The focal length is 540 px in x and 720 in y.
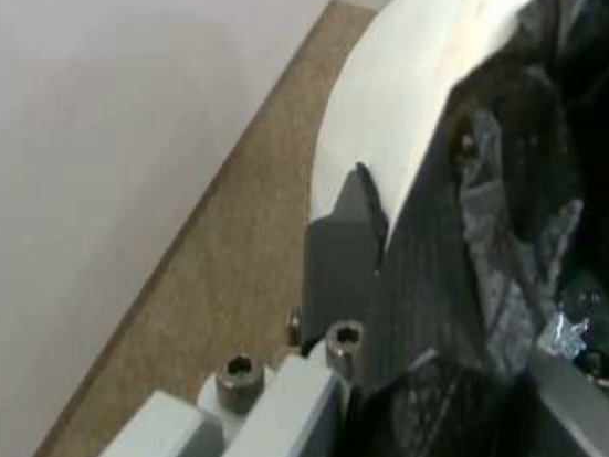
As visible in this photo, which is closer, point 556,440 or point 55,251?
point 556,440

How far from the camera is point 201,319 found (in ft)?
1.565

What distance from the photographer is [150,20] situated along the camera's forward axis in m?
0.408

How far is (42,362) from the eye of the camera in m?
0.389

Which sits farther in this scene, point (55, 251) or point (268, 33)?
point (268, 33)

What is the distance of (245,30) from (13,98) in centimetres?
24.6

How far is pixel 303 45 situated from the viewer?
0.651 metres

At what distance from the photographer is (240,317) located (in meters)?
0.476

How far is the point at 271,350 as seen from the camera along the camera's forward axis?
455mm

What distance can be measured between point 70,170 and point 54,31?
0.234 ft

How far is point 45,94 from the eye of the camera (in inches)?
13.49

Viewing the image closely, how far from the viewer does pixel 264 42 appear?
559 mm

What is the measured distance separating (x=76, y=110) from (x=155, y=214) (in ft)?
0.370

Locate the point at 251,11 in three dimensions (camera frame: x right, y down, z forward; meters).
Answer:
(-0.051, -0.158, 0.524)

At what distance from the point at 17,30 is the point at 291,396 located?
292mm

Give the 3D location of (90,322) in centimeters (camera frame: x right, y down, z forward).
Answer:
(-16.3, 5.4, 42.2)

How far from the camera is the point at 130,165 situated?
424 mm

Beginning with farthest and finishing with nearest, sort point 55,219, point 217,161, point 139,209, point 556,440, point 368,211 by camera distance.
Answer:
point 217,161 → point 139,209 → point 55,219 → point 368,211 → point 556,440

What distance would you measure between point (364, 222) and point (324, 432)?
6.4cm

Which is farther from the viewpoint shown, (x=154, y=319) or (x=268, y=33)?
(x=268, y=33)

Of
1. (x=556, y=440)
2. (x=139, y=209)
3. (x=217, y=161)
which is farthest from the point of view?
(x=217, y=161)

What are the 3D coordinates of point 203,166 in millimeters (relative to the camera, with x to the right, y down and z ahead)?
(-93, -44, 511)

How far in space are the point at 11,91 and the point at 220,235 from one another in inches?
8.96
